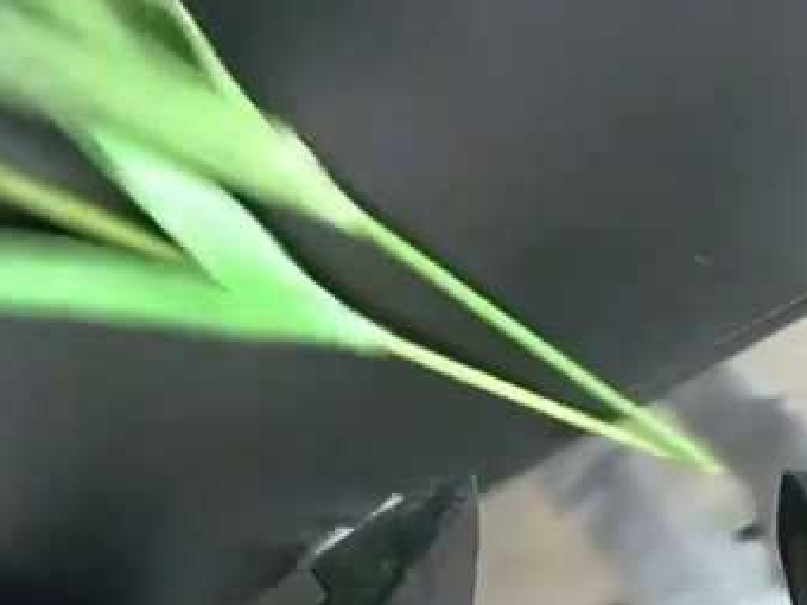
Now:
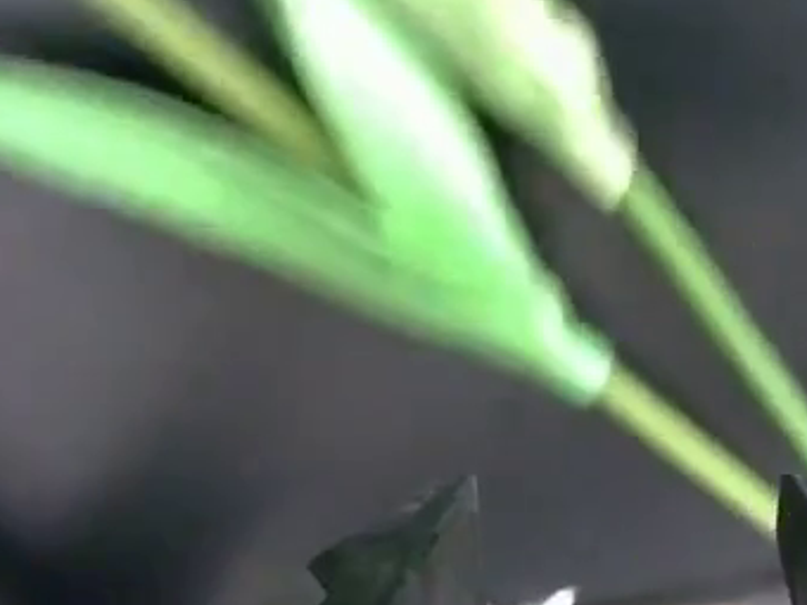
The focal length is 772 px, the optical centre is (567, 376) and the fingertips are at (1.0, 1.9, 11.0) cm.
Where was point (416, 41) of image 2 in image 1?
[191, 167]
